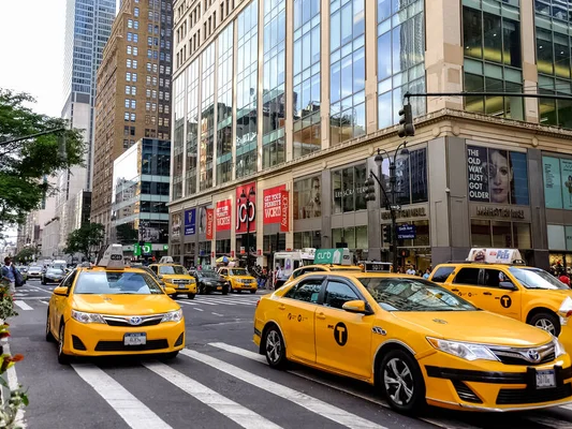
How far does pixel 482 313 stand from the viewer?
5979mm

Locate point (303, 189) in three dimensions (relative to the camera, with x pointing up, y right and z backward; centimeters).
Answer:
(222, 150, -4242)

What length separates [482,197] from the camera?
29.8 metres

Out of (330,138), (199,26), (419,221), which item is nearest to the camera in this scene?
(419,221)

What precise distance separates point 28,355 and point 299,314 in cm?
511

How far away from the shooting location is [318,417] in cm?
514

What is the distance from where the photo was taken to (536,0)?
111ft

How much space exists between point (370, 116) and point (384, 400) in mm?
30646

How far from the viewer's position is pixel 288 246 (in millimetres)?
43189

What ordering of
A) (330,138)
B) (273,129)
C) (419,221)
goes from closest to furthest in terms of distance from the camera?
(419,221) → (330,138) → (273,129)

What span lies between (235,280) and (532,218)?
19.8 metres

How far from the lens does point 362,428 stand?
15.8 feet

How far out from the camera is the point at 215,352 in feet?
30.2

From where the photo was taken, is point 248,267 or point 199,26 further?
point 199,26

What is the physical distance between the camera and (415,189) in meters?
31.0

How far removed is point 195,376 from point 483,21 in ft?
105

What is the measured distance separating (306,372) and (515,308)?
6.07 m

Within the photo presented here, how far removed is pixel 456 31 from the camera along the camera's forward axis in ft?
98.9

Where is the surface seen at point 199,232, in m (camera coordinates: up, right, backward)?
(-2.32, -11.39, -63.25)

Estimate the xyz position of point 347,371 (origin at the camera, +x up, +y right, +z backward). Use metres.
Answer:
(-1.99, 0.77, -6.13)

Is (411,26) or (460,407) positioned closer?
(460,407)

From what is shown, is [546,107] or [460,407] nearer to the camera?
[460,407]

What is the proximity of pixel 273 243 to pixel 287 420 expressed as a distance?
40.9 m
